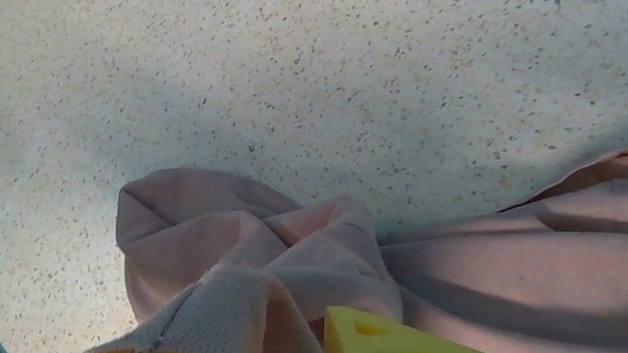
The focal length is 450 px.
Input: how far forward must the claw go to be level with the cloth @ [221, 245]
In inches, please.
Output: 6.8 in.
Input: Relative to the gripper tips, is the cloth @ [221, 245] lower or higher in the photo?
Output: Higher.
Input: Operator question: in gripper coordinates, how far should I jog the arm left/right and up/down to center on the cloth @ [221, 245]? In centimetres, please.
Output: Left 4.1 cm, then down 10.9 cm.
